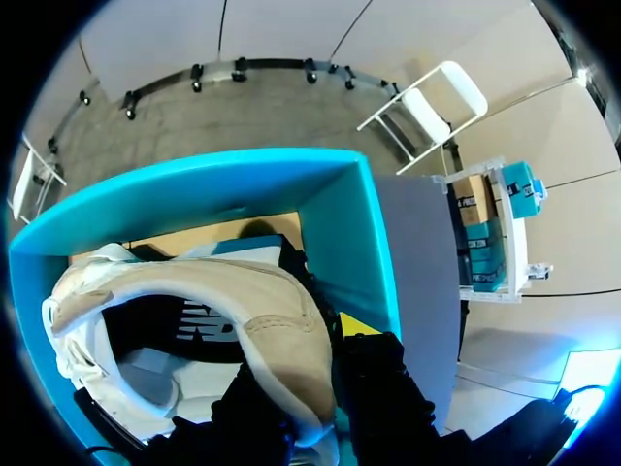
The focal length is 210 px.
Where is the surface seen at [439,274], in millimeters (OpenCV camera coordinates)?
(215, 67, 338)

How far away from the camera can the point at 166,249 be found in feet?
0.570

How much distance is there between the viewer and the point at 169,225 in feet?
0.495

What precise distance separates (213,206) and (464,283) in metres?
1.425

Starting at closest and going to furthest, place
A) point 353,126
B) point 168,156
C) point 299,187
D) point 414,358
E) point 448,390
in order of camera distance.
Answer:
point 299,187 → point 414,358 → point 448,390 → point 168,156 → point 353,126

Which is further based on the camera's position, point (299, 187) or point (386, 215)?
point (386, 215)

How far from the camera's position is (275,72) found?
3.582ft

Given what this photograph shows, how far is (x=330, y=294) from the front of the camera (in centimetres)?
18.9

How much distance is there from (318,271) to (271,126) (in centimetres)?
113.2

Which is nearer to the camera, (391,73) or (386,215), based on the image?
(386,215)

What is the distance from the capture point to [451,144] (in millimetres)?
1664

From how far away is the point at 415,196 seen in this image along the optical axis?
33.2 cm

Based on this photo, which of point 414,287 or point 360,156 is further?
point 414,287

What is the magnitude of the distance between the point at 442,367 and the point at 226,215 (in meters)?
0.493

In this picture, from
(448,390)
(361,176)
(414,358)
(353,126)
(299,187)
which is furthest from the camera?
(353,126)

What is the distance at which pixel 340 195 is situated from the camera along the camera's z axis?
140 mm

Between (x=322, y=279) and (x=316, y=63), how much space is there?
1.703 meters

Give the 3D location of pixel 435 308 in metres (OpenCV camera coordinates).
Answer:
(0.207, 0.130, 0.327)

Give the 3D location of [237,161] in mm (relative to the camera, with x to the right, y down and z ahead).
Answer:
(-42, -37, 88)

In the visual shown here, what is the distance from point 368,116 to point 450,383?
5.415ft

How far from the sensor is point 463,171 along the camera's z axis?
3.323ft

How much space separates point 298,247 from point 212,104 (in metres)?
1.258

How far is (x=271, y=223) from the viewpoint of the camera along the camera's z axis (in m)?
0.224
